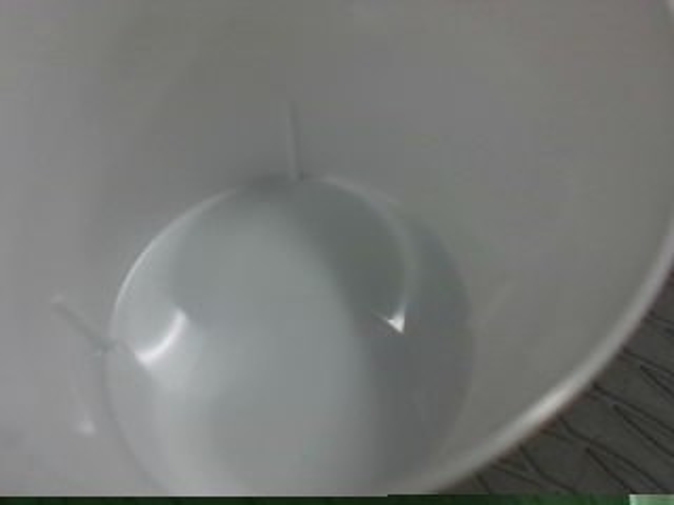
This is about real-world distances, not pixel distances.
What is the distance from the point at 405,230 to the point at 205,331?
0.041 m

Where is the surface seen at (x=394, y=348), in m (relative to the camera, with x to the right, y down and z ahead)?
(0.008, 0.017, 0.115)

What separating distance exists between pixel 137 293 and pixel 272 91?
1.69 inches

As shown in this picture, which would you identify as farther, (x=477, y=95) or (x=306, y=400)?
(x=306, y=400)

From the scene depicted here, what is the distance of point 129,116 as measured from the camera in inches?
3.79

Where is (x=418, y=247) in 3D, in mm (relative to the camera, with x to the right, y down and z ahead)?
(13, -1, 118)

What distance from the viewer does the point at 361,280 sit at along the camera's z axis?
120 millimetres

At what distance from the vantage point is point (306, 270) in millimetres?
121

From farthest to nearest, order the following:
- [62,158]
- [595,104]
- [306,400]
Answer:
[306,400] → [62,158] → [595,104]

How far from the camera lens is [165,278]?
11.8 cm

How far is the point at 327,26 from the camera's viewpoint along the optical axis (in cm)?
9.3

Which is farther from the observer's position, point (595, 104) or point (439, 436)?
point (439, 436)

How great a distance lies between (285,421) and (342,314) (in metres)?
0.021

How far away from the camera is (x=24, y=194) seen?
84mm

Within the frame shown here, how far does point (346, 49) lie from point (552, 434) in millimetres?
77

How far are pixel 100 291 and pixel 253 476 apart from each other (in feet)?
0.129

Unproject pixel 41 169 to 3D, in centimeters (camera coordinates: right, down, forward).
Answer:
(-4.1, -1.1, 8.6)

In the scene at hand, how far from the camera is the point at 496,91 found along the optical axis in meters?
0.083

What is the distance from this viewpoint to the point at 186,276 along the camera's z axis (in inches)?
4.68

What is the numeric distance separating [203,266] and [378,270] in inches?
1.28

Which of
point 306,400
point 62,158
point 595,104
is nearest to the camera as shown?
point 595,104

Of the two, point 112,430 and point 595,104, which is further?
point 112,430

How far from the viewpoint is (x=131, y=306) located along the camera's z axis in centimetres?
11.4
